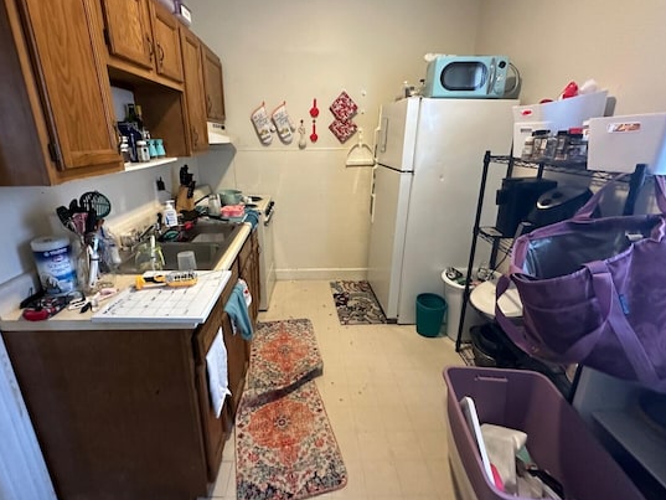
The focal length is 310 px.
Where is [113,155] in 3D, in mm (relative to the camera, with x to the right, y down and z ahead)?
(-857, -368, 1133)

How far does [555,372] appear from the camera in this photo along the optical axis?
1.85 m

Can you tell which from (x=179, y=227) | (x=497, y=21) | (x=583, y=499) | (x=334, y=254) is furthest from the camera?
(x=334, y=254)

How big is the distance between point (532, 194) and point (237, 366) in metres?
1.84

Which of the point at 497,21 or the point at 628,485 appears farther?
the point at 497,21

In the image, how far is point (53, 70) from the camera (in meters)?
0.82

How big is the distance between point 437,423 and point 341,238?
1.83 m

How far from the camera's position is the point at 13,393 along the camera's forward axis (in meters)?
1.01

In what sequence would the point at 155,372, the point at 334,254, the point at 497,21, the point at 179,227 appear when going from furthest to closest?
the point at 334,254
the point at 497,21
the point at 179,227
the point at 155,372

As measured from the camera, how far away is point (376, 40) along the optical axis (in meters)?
2.62

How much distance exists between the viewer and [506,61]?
2.05m

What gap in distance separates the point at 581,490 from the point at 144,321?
5.59 feet

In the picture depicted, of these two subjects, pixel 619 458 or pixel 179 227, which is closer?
pixel 619 458

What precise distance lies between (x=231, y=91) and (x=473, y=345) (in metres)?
2.77

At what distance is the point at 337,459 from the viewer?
158 centimetres

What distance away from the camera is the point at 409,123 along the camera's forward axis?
2105mm

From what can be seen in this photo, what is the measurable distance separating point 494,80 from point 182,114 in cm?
201

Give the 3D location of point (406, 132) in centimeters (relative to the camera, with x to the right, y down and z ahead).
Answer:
(48, -80, 213)

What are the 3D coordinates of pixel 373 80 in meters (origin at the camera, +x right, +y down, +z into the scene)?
(0.34, -1.50, 2.72)

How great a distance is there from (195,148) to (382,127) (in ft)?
5.00

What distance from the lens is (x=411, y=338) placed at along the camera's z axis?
2.52 m

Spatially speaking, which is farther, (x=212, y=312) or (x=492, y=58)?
(x=492, y=58)

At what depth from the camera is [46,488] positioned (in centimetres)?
116
